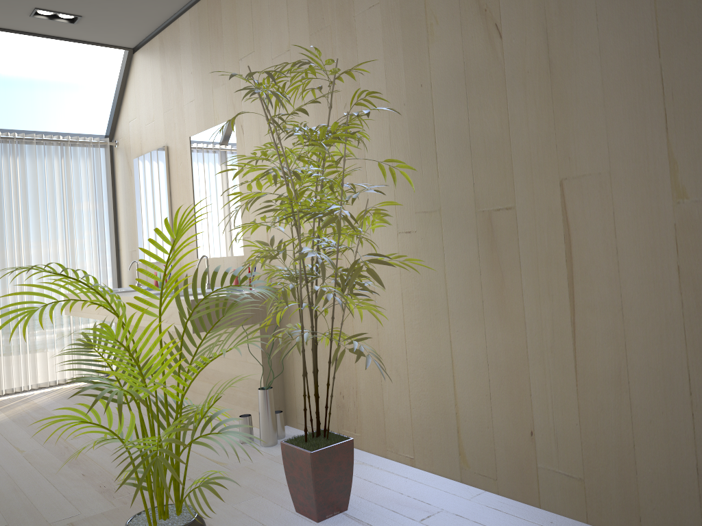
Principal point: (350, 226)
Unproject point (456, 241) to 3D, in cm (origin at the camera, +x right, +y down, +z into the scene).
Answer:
(43, 6, 244)

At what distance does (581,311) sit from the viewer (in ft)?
6.69

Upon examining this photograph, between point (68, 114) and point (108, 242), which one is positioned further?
point (68, 114)

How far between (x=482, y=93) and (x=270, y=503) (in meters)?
1.80

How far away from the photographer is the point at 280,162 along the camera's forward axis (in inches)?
88.9

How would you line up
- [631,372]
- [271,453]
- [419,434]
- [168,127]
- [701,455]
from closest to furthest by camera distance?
[701,455] → [631,372] → [419,434] → [271,453] → [168,127]

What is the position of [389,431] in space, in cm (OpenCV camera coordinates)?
(17, 94, 279)

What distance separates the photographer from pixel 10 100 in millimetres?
13945

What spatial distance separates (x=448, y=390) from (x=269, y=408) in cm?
105

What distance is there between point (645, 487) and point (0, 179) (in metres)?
4.86

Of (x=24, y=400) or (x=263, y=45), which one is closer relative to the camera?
(x=263, y=45)

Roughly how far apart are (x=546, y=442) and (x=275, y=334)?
1.71 metres

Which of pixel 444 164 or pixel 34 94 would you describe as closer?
pixel 444 164

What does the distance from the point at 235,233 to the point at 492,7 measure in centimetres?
219

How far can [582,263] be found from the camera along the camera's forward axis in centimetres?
203

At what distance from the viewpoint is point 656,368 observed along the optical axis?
6.08 ft

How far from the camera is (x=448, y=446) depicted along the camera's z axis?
2.51 meters

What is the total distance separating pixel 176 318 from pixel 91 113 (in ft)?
42.6

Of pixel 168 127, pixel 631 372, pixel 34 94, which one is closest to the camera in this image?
pixel 631 372

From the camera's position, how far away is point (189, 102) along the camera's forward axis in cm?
427

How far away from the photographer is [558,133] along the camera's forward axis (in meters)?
2.08

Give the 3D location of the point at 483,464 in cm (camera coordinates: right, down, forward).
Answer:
(52, 93, 238)

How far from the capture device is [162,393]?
4.48m
